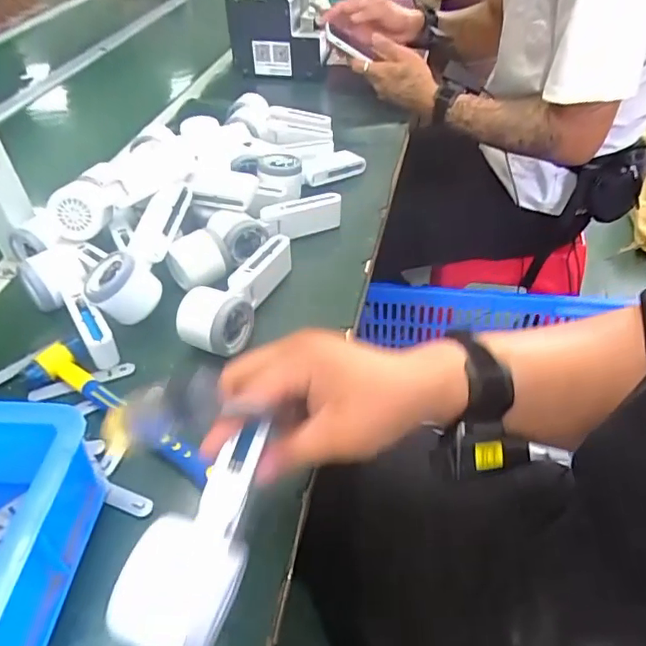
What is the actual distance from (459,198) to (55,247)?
0.648 m

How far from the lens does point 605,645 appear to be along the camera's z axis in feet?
0.904

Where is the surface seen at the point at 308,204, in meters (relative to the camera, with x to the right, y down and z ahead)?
(-0.017, -0.141, 0.650)

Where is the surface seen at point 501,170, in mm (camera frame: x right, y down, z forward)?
(333, -285, 1020)

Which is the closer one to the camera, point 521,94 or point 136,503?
point 136,503

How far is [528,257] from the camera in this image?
1059 mm

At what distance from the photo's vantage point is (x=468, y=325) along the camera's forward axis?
1154mm

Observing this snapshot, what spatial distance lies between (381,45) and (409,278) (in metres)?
0.605

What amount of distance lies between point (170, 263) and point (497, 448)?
1.245 feet

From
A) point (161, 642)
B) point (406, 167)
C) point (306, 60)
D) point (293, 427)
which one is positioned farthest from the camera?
point (306, 60)

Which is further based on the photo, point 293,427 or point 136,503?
point 136,503

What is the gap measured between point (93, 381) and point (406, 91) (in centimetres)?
68.4

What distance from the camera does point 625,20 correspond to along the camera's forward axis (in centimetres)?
73.7

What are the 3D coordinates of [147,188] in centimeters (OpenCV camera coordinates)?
(-19.3, -14.8, 60.2)

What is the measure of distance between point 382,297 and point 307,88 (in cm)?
44.2

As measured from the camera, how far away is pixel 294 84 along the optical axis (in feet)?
3.539

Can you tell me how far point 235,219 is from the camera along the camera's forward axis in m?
0.626

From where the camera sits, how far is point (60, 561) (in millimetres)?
372

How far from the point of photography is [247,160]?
2.403 feet

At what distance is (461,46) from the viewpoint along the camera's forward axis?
3.478 feet

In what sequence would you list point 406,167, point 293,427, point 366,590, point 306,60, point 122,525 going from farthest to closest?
1. point 306,60
2. point 406,167
3. point 366,590
4. point 122,525
5. point 293,427

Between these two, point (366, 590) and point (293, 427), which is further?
point (366, 590)

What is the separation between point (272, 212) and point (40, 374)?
301 mm
